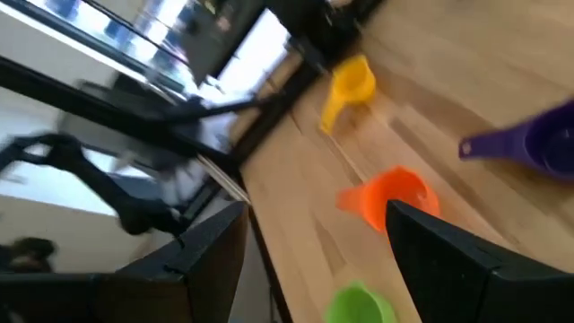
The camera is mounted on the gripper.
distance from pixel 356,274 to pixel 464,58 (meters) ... 0.35
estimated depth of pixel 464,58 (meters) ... 0.41
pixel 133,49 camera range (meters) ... 2.79
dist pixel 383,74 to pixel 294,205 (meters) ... 0.29
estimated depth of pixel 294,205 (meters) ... 0.55
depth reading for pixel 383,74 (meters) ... 0.51
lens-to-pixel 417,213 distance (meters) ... 0.09
